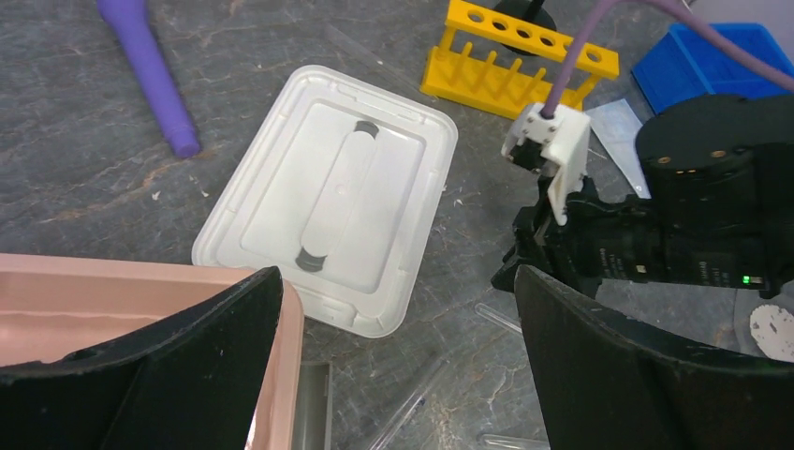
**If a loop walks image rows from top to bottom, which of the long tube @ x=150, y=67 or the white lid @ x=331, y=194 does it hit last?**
the white lid

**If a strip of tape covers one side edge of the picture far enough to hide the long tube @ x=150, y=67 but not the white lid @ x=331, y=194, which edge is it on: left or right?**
left

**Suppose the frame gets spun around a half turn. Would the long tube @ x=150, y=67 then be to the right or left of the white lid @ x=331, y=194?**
right

